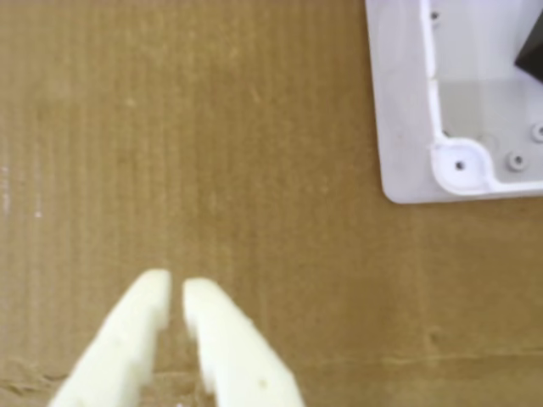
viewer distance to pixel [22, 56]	186 millimeters
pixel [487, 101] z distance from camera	184 millimeters
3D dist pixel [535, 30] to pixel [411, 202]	58 millimeters
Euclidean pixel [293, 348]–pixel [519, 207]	65 millimeters
